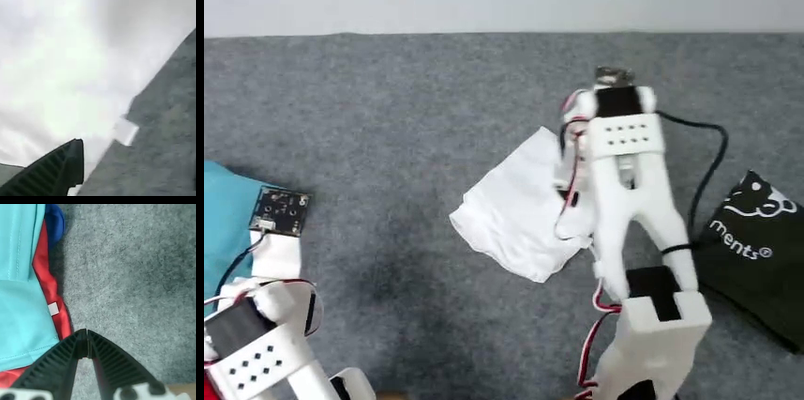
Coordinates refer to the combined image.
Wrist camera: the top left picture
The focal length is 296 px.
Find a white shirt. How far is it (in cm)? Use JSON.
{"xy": [39, 42], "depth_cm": 18.6}
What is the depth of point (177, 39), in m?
0.18
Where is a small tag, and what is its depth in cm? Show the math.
Location: (125, 131)
Edges: (116, 128), (134, 137)
Span in pixels = √((134 - 116)² + (137 - 128)²) = 20 px
Real span ≈ 1.5 cm
Distance from the camera = focal length × real span / span in pixels = 296 × 1.5 / 20 = 22.2 cm
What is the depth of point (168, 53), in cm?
18.7
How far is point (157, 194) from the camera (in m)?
0.24
